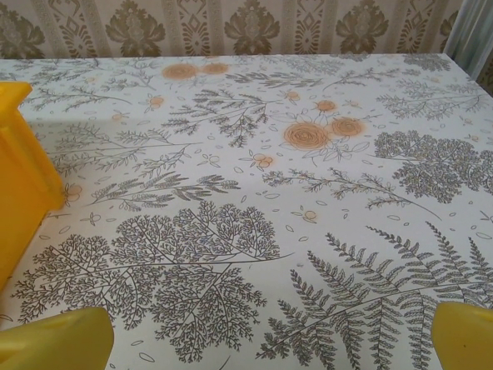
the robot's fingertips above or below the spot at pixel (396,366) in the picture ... above
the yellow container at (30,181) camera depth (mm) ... 202
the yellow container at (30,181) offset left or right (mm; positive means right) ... -151
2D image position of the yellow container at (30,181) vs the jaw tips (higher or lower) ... higher
